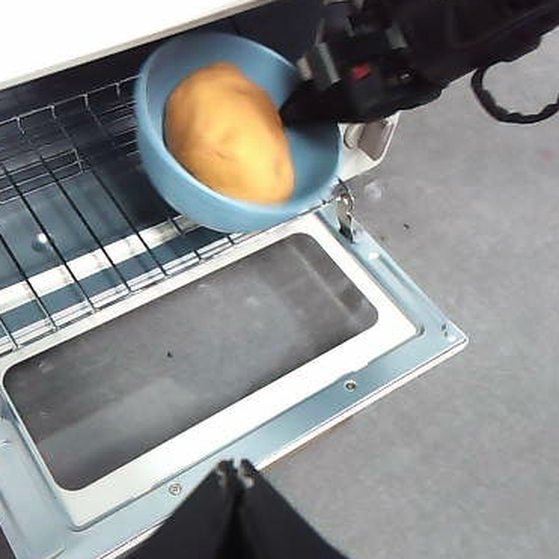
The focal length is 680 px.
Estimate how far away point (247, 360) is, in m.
0.466
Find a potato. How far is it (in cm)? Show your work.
Position in the image: (229, 130)
Endpoints: (179, 84), (291, 195)
Span in pixels = √((291 - 179)² + (195 - 84)²) = 158 px
Real span ≈ 9.2 cm
Distance = focal length × real span / span in pixels = 680 × 9.2 / 158 = 39.6 cm
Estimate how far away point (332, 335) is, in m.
0.482
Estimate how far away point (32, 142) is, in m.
0.506
